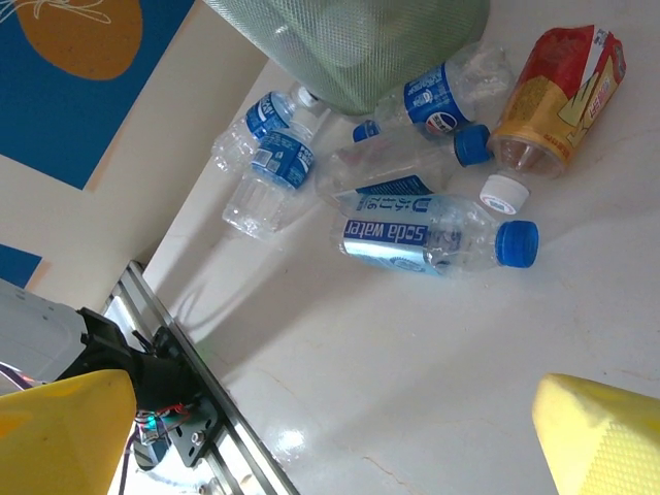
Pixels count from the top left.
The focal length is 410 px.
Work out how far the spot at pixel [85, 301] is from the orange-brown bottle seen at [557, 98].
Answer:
74.9 centimeters
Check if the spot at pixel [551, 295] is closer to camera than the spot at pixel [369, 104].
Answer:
Yes
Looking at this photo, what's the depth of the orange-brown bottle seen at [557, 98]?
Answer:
27.0 centimeters
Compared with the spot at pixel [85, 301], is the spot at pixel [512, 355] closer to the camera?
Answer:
Yes
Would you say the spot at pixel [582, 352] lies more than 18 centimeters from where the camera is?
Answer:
Yes
